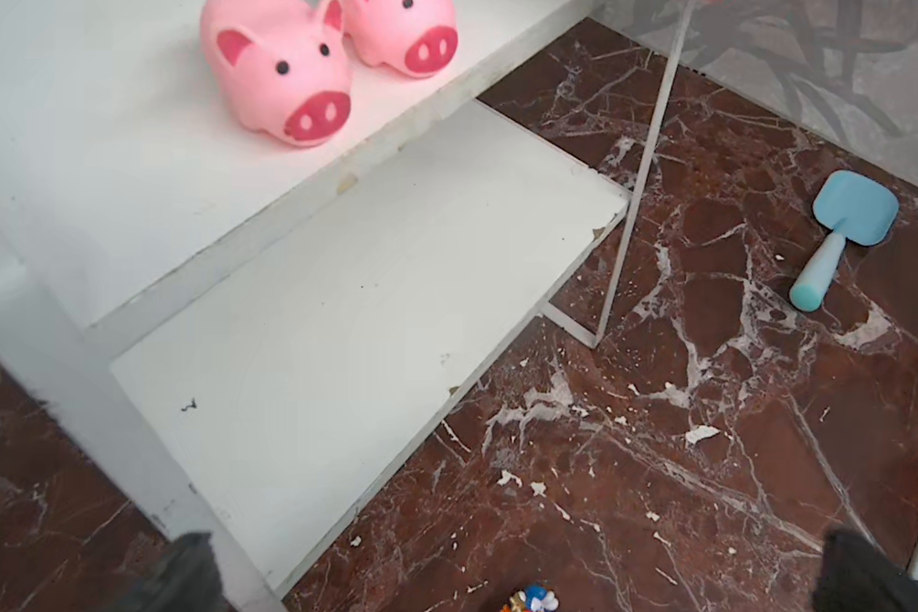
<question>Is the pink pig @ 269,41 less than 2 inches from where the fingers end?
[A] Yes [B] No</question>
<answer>B</answer>
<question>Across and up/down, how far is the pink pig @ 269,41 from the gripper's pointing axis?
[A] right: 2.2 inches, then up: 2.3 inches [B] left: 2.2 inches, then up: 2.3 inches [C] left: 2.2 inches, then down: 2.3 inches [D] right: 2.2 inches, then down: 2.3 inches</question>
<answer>B</answer>
